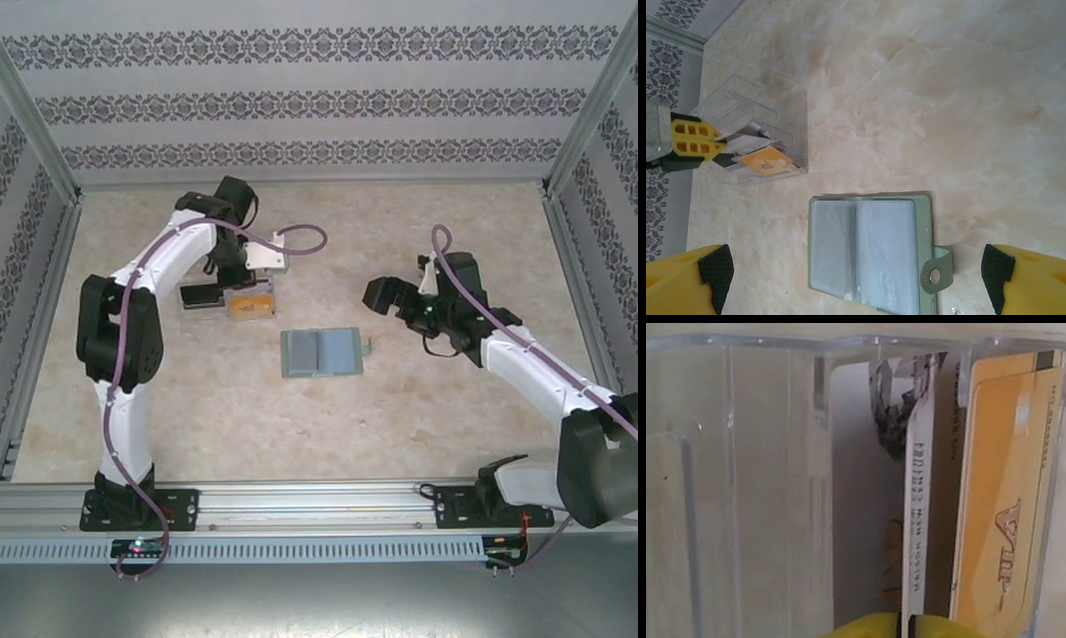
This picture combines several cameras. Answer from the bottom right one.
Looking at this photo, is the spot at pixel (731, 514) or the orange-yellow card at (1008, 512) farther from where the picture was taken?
the spot at pixel (731, 514)
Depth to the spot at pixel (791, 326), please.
about 16.7 cm
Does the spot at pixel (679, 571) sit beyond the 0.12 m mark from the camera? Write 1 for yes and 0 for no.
1
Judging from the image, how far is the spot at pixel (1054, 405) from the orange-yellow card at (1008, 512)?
about 3.3 cm
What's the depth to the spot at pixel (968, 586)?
about 13.0 cm
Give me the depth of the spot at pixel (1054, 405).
about 14.4 cm
